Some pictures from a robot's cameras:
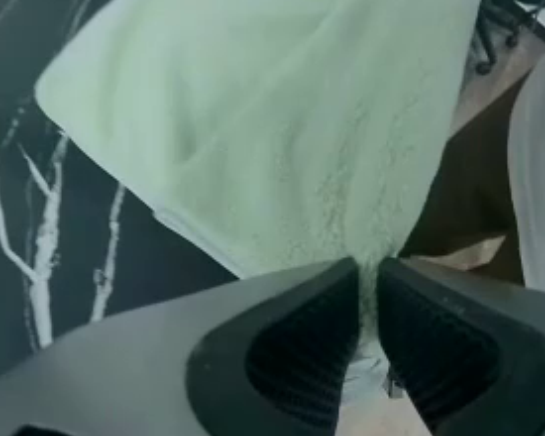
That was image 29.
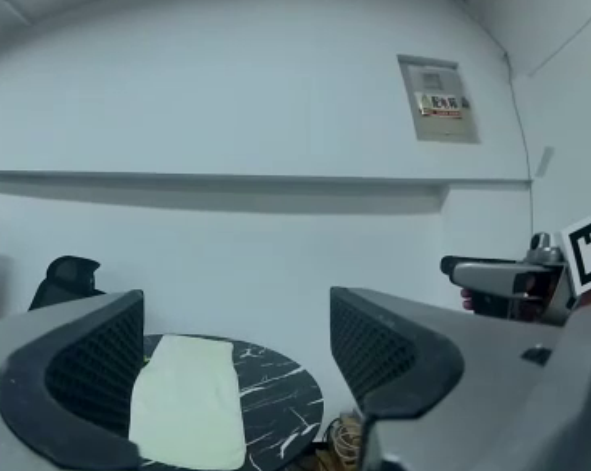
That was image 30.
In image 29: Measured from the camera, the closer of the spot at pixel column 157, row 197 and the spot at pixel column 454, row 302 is the spot at pixel column 454, row 302.
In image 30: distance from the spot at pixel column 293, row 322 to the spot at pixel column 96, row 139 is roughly one thousand four hundred sixty-one millimetres
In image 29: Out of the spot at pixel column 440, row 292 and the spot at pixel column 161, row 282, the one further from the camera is the spot at pixel column 161, row 282.
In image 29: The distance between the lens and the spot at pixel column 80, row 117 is two hundred six millimetres.
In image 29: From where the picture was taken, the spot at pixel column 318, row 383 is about ninety-four millimetres away.
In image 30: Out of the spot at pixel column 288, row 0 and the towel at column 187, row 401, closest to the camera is the towel at column 187, row 401.
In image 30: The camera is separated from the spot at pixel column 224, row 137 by one thousand fifty-three millimetres.
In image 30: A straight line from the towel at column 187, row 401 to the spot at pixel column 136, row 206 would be one thousand twenty-seven millimetres long.
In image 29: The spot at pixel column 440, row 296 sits eighty-one millimetres from the camera.
